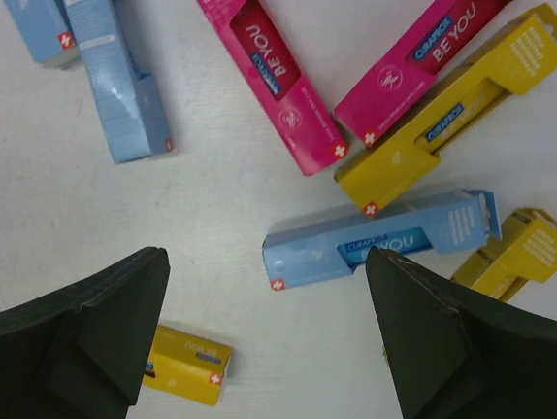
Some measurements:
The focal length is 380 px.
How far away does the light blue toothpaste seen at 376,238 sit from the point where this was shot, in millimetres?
284 millimetres
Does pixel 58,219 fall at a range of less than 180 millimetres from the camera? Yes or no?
no
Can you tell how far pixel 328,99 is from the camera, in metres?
0.290 metres
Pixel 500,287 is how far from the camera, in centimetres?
28.7 centimetres
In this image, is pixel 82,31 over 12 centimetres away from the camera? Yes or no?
yes
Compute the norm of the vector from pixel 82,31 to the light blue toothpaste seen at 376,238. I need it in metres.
0.254 metres
